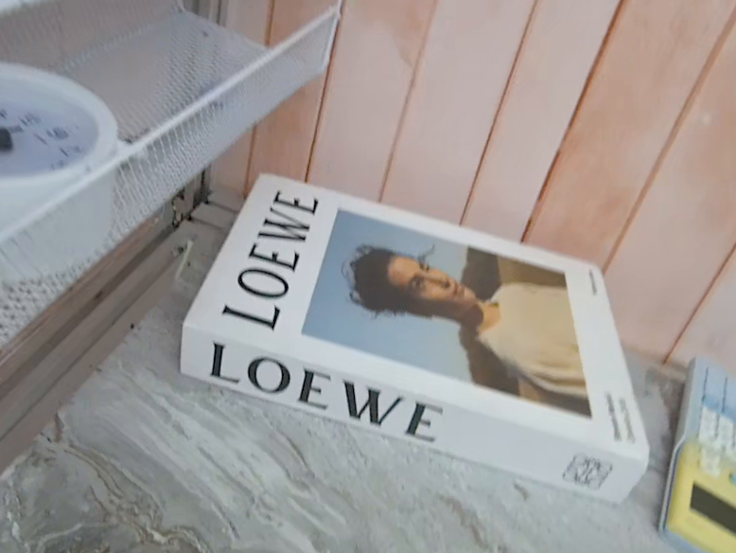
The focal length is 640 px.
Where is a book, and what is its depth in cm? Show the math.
Pixel: (410, 344)
Edges: (212, 265), (635, 394)
Size in pixels = sqrt((635 - 212)^2 + (394 - 265)^2) = 442 px
True size: about 25.9 cm
Distance = focal length * true size / size in pixels = 640 * 25.9 / 442 = 37.5 cm
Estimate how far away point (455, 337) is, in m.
0.38
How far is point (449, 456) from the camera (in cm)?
36.3
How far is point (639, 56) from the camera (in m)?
0.41
